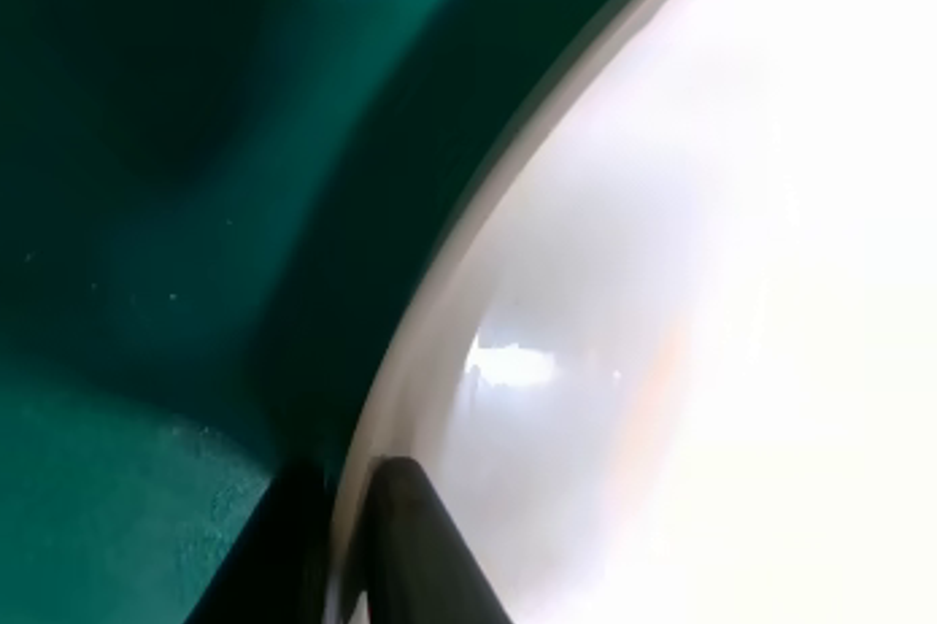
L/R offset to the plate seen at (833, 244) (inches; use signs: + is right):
2.0
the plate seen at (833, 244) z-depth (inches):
3.5
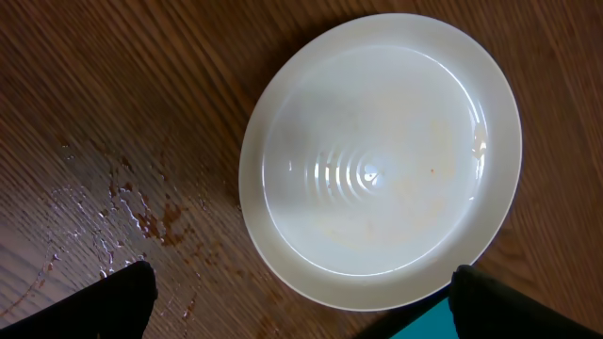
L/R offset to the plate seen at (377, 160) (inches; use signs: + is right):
2.1
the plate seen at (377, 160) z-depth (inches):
8.4
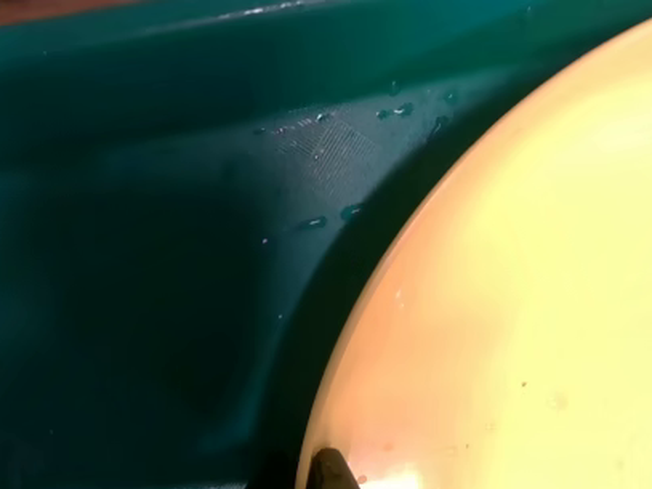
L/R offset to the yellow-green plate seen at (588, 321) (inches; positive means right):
2.3
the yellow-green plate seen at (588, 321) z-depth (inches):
4.0
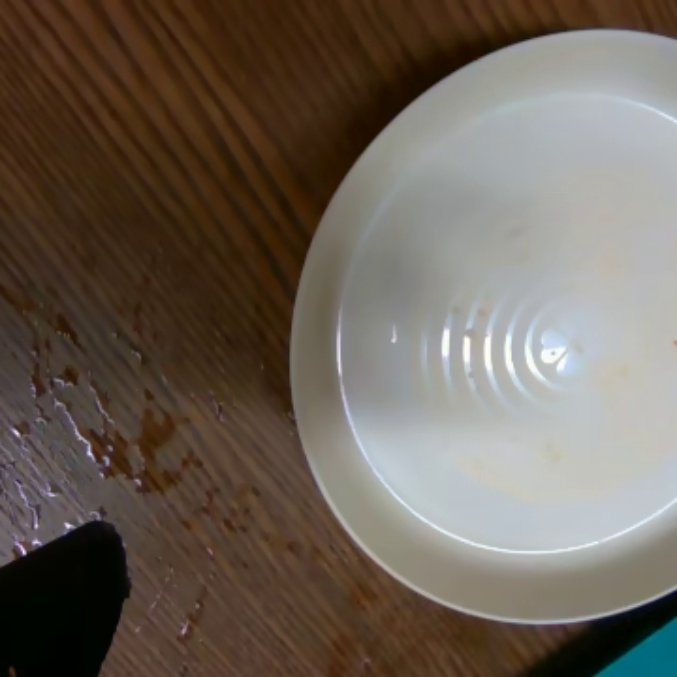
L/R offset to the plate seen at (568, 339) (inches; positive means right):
2.1
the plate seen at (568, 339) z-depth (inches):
8.5
